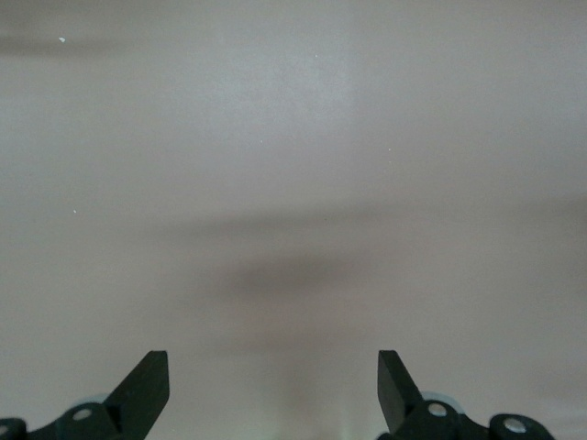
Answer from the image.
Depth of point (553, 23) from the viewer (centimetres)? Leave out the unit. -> 50
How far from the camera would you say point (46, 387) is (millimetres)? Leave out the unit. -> 620
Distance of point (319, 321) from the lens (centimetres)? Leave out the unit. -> 61
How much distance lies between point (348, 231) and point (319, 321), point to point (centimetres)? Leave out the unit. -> 16
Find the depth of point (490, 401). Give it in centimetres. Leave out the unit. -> 66
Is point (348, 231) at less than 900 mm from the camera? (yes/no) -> yes
